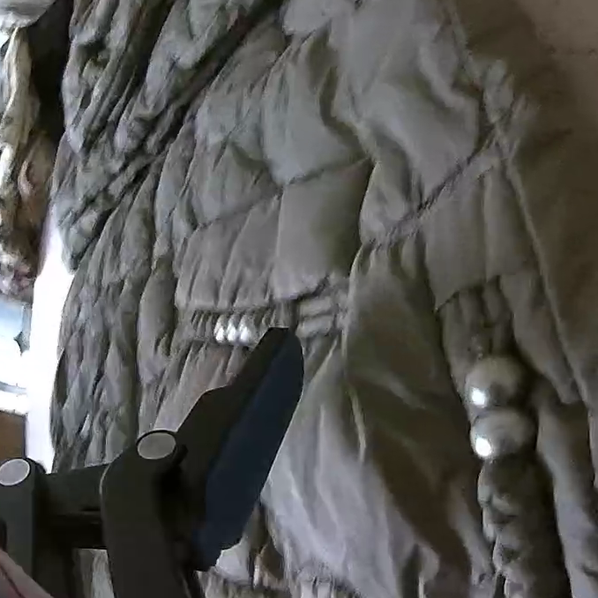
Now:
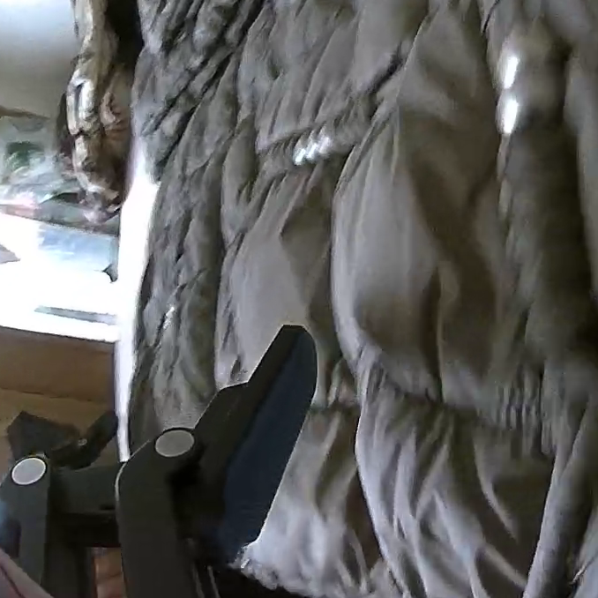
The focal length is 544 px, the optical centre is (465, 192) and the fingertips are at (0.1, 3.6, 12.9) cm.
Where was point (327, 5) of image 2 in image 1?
[246, 165]
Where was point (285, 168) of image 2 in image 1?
[204, 338]
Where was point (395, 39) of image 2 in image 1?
[324, 263]
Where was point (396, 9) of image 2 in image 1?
[324, 225]
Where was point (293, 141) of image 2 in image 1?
[212, 317]
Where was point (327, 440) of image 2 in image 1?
out of view
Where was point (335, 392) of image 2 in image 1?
[258, 577]
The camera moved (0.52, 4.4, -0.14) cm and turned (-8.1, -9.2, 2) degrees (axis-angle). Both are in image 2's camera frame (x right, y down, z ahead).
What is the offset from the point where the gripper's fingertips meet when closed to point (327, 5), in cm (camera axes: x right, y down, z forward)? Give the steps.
Same point in image 1: (246, 165)
Lens distortion: too large to triangulate
Depth by eye ≈ 21.1 cm
Right of the camera ≈ -5.7 cm
Down from the camera ≈ -7.8 cm
From the fingertips = (right, down, depth) - fingertips = (-5.7, -7.8, 21.1) - (0.1, 3.6, 12.9) = (-5.8, -11.4, 8.2) cm
Would closing now pinch that exact spot? no
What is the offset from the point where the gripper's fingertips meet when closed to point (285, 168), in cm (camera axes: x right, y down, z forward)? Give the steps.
Same point in image 1: (204, 338)
Lens distortion: too large to triangulate
Depth by eye ≈ 20.6 cm
Right of the camera ≈ -7.1 cm
Down from the camera ≈ -0.9 cm
From the fingertips = (right, down, depth) - fingertips = (-7.1, -0.9, 20.6) - (0.1, 3.6, 12.9) = (-7.2, -4.5, 7.7) cm
Would closing now pinch that exact spot? no
